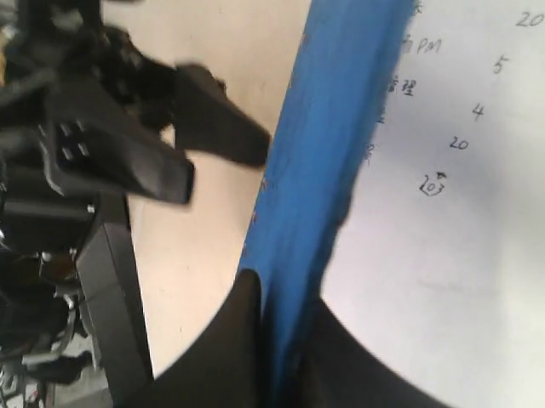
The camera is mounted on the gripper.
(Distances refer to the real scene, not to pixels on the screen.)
**Question:** Give me the direct distance from the point at (329,274) to the point at (433,190).
**Answer:** The distance is about 66 millimeters.

**Question:** Estimate the distance between the camera and the point at (535,242).
**Answer:** Its depth is about 133 millimeters.

**Question:** Is the point at (537,240) in front of the point at (109,378), as seen from the camera? Answer yes or no.
**Answer:** Yes

